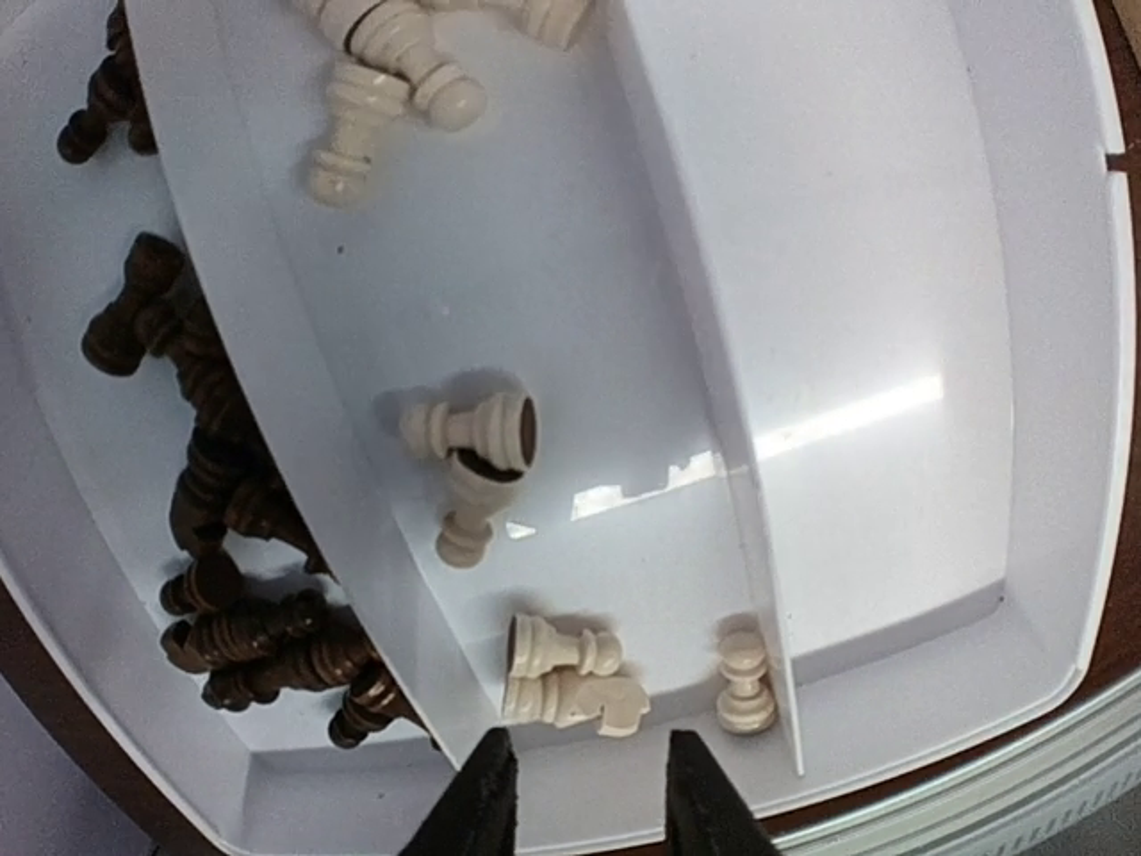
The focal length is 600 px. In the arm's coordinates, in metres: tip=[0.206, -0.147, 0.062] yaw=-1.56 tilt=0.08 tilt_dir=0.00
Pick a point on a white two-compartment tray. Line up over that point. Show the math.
White two-compartment tray: at (794, 257)
Going straight down, the gripper lands at: (593, 588)
Offset right in the picture ≈ 0.041 m
Offset up in the picture ≈ 0.079 m
Picture right, in the arm's axes = (cos(yaw), sin(yaw)) = (cos(-1.56), sin(-1.56)) = (0.011, -1.000)
Picture up, in the arm's axes = (-sin(yaw), cos(yaw)) = (1.000, 0.011)
Move = offset right × picture right + offset up × picture up = 0.041 × (0.011, -1.000) + 0.079 × (1.000, 0.011) = (0.079, -0.040) m
Goal = tip + move = (0.206, -0.147) + (0.079, -0.040) = (0.285, -0.187) m
Length of the move = √(0.079² + (-0.040)²) = 0.089 m
Lined up before moving (within 0.02 m)? 0.089 ≥ 0.02, so no
